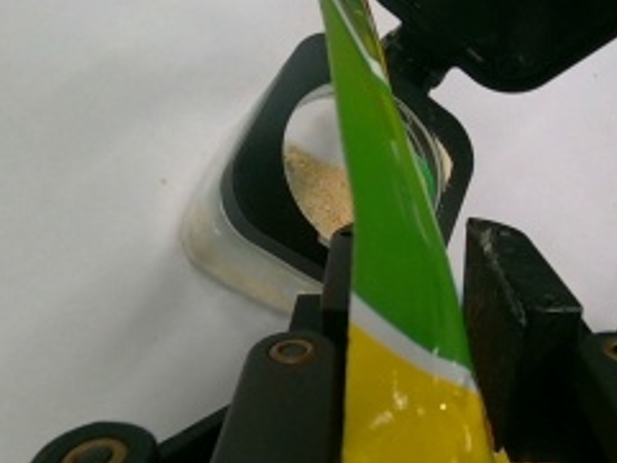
How far away from the viewer does the surface at x=300, y=228 sit?
Options: 551 mm | 300 mm | 1013 mm | 163 mm
163 mm
Where along the depth axis is the surface at x=551, y=180, counting from the camera?
Options: 79 mm | 323 mm | 160 mm
323 mm
distance camera the surface at x=119, y=52
Options: 102 mm | 156 mm | 238 mm | 363 mm
238 mm
Camera-to-surface at x=454, y=106 range?
Options: 205 mm | 303 mm
303 mm
